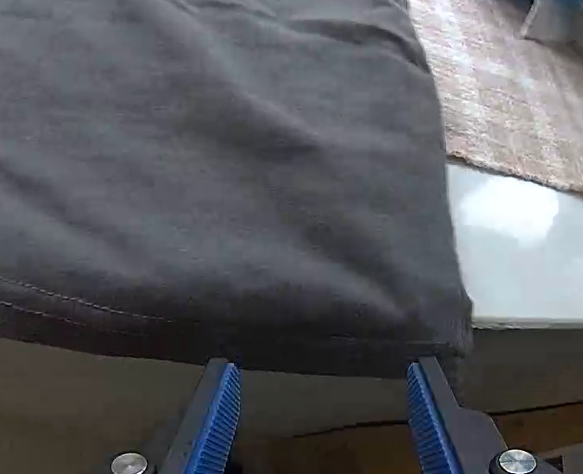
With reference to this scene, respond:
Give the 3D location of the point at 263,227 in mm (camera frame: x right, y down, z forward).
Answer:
(-9, -3, 153)

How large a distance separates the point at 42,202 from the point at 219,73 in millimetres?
84

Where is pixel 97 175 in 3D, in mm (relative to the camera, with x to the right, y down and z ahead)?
(-64, -20, 150)

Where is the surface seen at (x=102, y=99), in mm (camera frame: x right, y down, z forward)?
(-69, -50, 162)

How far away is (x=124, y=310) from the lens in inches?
5.23

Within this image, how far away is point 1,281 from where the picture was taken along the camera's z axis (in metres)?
0.125

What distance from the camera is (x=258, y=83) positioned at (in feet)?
0.605

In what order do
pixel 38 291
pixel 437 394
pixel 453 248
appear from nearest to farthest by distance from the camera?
pixel 437 394
pixel 38 291
pixel 453 248

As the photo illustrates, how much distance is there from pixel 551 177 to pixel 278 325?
0.557 ft

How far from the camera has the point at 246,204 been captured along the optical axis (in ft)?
0.511

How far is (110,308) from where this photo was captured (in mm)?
132

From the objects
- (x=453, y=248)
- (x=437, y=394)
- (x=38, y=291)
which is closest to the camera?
(x=437, y=394)

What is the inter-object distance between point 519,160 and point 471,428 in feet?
0.581

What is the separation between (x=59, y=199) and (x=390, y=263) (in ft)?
0.358

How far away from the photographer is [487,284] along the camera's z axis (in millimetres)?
183

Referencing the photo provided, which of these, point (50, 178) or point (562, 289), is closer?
point (50, 178)

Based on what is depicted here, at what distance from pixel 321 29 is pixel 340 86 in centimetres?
3.7

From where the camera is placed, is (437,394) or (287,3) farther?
(287,3)

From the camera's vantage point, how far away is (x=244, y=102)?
0.176m

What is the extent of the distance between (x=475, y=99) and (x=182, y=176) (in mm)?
159

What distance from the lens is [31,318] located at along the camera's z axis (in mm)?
125

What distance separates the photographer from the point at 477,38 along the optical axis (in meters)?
0.261

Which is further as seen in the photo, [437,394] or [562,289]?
[562,289]
